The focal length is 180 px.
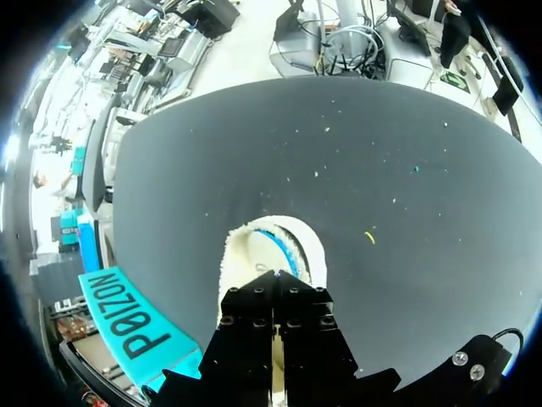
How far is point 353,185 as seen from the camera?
0.140 metres

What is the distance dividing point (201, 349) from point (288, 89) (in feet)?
1.365

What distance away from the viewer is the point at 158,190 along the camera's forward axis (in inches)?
9.61

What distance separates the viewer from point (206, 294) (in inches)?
8.23

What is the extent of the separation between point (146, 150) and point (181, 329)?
349mm

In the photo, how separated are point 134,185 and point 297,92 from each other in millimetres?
357

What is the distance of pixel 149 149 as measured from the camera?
26.3cm

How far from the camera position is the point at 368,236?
0.136m

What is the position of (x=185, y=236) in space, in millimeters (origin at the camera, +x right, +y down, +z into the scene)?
(-122, 37, 218)

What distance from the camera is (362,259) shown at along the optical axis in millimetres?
138

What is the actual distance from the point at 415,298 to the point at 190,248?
10.60 inches

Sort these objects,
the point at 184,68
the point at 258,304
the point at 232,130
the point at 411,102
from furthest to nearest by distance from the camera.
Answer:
the point at 184,68, the point at 232,130, the point at 411,102, the point at 258,304

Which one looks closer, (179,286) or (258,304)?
(258,304)

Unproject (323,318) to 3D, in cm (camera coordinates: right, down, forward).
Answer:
(2.2, 5.1, 7.0)

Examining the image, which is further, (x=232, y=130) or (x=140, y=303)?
(x=140, y=303)

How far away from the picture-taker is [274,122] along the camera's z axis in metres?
0.165

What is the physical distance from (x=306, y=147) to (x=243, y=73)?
50.02 inches

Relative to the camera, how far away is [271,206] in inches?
6.64

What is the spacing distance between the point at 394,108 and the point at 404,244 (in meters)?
0.123

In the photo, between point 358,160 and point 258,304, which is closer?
point 258,304

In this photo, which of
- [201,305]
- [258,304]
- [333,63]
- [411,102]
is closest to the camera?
[258,304]

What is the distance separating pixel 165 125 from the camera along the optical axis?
9.52 inches

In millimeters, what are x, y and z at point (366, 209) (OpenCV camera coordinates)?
(75, 1, 136)
